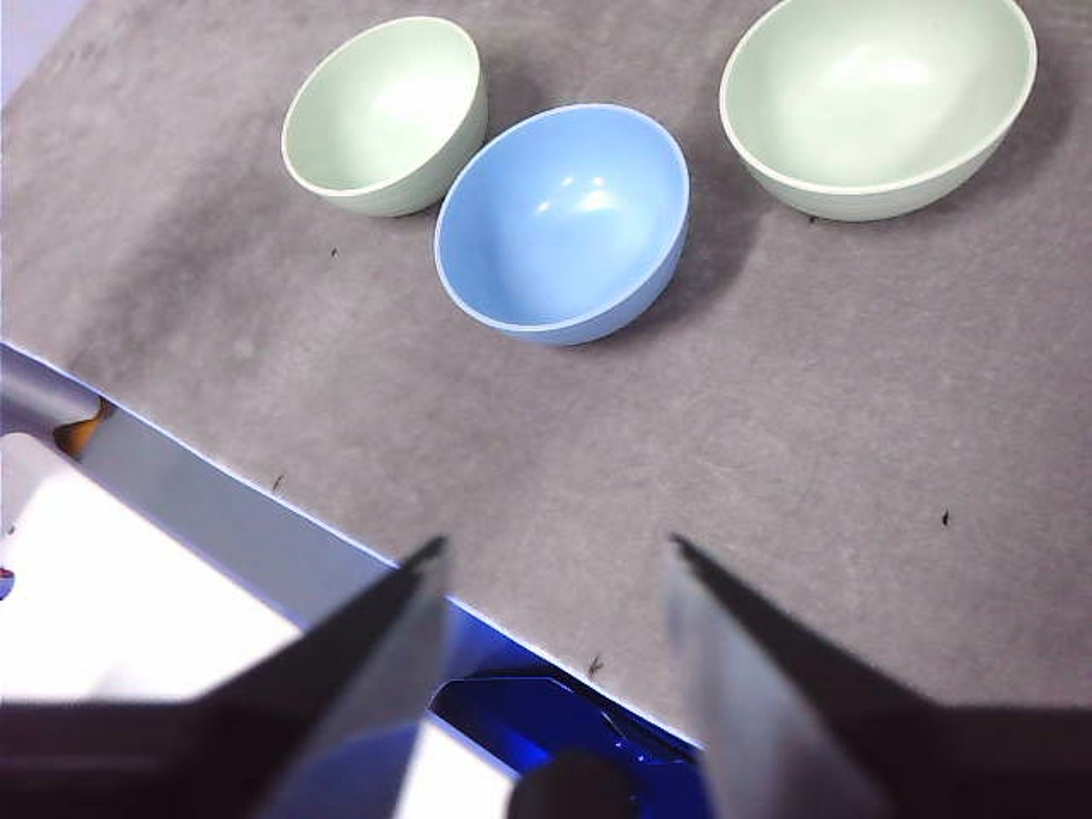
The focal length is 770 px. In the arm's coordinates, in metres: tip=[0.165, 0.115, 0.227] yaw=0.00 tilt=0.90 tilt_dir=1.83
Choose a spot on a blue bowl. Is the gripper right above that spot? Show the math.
Blue bowl: at (563, 222)
Spot straight below the gripper: (717, 708)
Offset right in the image ≈ -0.062 m
Offset up in the image ≈ 0.264 m
Image right, in the arm's axes = (cos(yaw), sin(yaw)) = (cos(0.00), sin(0.00)) = (1.000, 0.000)
Image up, in the arm's axes = (-sin(yaw), cos(yaw)) = (0.000, 1.000)
Move = offset right × image right + offset up × image up = -0.062 × (1.000, 0.000) + 0.264 × (0.000, 1.000) = (-0.062, 0.264) m
Goal = tip + move = (0.165, 0.115) + (-0.062, 0.264) = (0.103, 0.379) m
Length of the move = √((-0.062)² + 0.264²) = 0.271 m
Lined up (within 0.02 m)? 0.271 ≥ 0.02, so no
